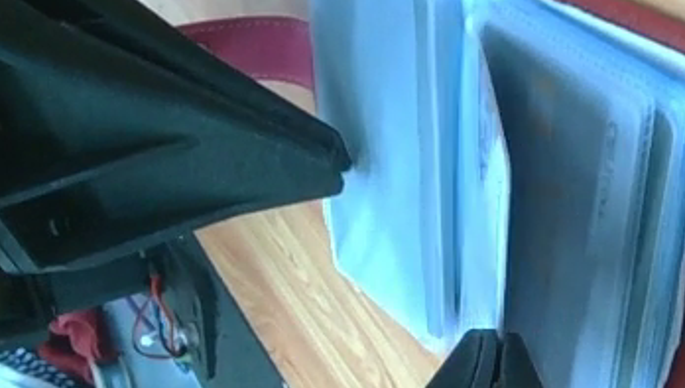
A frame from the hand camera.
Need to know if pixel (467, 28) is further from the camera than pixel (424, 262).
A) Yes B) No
B
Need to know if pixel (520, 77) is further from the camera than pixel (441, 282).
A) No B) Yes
A
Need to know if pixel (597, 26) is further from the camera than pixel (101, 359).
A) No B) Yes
A
